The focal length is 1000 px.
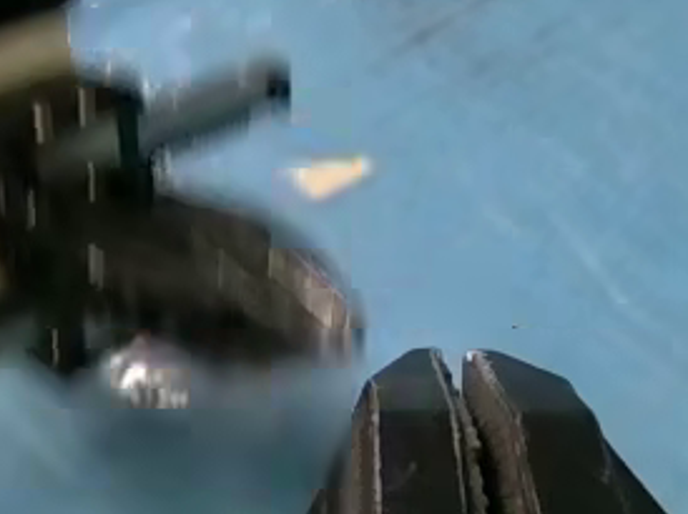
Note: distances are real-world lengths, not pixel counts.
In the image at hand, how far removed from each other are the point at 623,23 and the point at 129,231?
237mm

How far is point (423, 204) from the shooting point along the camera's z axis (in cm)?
32.3

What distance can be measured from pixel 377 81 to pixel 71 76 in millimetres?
197

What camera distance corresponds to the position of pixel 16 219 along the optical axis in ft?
0.660

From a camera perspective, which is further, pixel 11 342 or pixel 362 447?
pixel 11 342

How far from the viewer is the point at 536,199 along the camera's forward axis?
1.006 feet

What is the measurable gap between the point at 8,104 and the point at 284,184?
163 millimetres

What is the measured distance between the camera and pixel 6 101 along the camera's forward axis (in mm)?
203

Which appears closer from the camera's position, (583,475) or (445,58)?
(583,475)

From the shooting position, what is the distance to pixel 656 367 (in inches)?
9.64

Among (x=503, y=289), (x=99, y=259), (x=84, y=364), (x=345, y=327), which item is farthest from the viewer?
(x=503, y=289)

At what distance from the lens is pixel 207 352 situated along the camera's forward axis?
187mm

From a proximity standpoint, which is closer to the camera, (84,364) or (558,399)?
(558,399)

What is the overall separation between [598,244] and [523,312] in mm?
32

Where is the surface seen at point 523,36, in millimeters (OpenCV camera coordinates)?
(68, -84, 379)

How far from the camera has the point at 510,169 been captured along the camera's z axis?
1.056ft

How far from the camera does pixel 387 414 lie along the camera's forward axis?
0.258 feet

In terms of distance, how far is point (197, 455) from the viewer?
27.1 cm

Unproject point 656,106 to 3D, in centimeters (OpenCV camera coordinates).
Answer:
(10.1, -4.8, 32.1)

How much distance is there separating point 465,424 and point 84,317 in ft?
0.461

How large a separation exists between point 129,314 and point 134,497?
0.302ft

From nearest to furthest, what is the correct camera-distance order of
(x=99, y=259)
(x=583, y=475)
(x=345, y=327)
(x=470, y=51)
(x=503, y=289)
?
(x=583, y=475)
(x=345, y=327)
(x=99, y=259)
(x=503, y=289)
(x=470, y=51)

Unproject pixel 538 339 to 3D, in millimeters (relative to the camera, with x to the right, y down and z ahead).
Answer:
(52, 22, 264)
